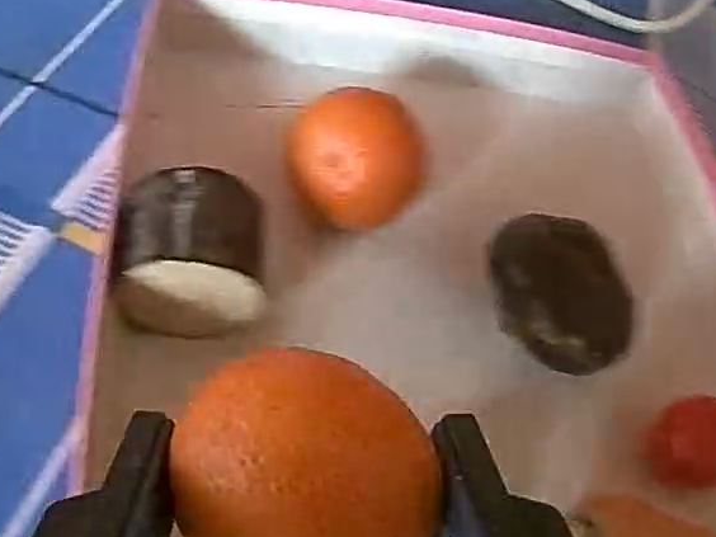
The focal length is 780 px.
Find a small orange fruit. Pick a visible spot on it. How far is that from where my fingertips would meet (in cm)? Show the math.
Where the fingertips would meet: pixel (298, 431), depth ≈ 13.1 cm
Small orange fruit: pixel (353, 147), depth ≈ 19.8 cm
Forward = object depth - fingertip depth = 19.8 - 13.1 = 6.7 cm
Right of the fingertips ≈ 1.4 cm
Down from the fingertips ≈ -5.5 cm
Distance = sqrt(forward^2 + right^2 + down^2) = sqrt(6.7^2 + 1.4^2 + (-5.5)^2) = 8.8 cm
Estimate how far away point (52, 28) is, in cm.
26.2
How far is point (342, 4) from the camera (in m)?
0.252
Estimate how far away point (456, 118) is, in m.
0.259
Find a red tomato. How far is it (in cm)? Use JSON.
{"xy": [698, 439], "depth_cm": 17.2}
